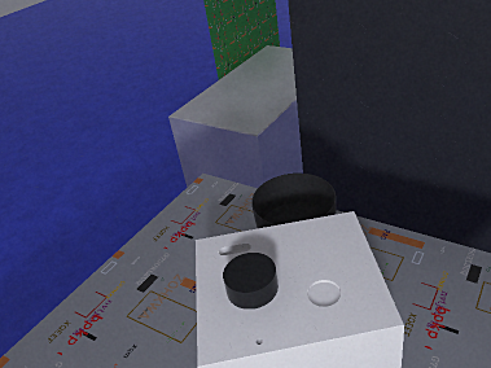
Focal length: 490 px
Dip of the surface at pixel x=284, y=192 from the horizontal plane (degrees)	87
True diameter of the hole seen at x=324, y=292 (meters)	0.03
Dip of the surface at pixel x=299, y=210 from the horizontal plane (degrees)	0
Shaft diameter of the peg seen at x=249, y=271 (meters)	0.05
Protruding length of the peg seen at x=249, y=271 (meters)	0.02
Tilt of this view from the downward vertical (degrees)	54
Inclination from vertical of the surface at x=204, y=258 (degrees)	90
